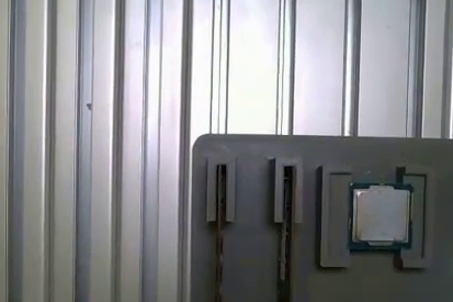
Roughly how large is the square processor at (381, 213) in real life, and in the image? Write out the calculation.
Real size ≈ 3.7 cm
Edges: (381, 183), (381, 249)
Size in pixels = 249 − 183 = 66 px
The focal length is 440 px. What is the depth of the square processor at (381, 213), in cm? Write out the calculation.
Distance from the camera = focal length × real size / size in pixels = 440 × 3.7 / 66 = 24.7 cm
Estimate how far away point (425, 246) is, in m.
0.245
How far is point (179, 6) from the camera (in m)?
0.254
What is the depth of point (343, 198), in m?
0.244
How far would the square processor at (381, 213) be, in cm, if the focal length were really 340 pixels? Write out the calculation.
Distance from the camera = focal length × real size / size in pixels = 340 × 3.7 / 66 = 19.1 cm
